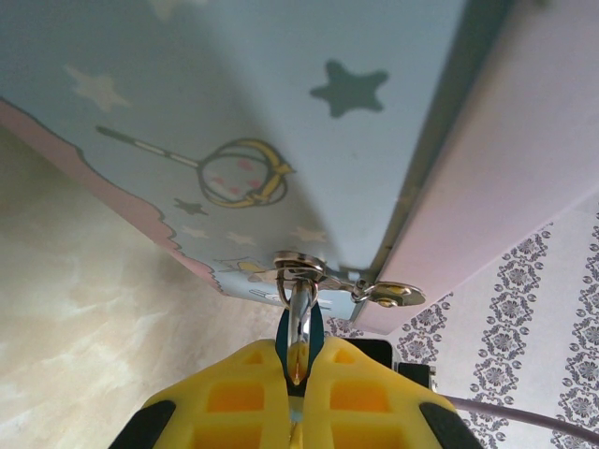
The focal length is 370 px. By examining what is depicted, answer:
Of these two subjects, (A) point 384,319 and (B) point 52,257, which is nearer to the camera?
(B) point 52,257

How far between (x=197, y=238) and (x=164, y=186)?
2.4cm

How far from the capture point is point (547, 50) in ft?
0.109

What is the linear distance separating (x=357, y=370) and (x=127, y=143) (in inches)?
2.38

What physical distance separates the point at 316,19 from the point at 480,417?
2.441ft

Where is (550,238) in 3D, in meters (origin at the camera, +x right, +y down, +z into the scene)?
(0.468, 0.019, 0.662)

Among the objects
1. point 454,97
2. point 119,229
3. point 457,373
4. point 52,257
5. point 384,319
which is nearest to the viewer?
point 454,97

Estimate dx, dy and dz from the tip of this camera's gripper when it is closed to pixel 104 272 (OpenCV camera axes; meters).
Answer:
(-0.058, -0.021, 0.018)

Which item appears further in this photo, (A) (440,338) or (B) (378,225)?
(A) (440,338)

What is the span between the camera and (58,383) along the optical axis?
4.17 inches

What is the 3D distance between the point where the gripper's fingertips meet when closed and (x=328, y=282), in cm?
2.2

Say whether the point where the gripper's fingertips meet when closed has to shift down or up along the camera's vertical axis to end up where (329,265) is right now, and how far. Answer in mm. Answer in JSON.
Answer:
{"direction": "up", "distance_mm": 25}

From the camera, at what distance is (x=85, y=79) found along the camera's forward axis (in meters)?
0.047

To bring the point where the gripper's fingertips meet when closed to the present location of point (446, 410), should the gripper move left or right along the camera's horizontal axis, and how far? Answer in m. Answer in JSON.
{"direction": "right", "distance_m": 0.025}

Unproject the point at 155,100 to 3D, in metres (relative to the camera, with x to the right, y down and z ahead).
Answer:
(-0.018, -0.017, 0.048)

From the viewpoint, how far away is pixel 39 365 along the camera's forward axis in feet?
0.319

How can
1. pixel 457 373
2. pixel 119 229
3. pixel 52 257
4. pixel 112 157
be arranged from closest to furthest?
1. pixel 112 157
2. pixel 52 257
3. pixel 119 229
4. pixel 457 373

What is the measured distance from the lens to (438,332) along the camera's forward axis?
0.653 metres

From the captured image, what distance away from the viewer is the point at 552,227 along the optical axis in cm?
66.5

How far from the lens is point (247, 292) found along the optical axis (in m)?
0.135

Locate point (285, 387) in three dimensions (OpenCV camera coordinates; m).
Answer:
(-0.001, 0.030, 0.069)

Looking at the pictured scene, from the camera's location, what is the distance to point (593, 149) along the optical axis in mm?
42

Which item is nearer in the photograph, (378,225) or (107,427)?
(378,225)

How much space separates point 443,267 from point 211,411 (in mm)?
54

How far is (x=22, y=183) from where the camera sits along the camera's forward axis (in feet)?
0.256

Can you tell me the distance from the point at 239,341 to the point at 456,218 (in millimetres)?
244

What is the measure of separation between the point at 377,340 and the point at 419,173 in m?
0.186
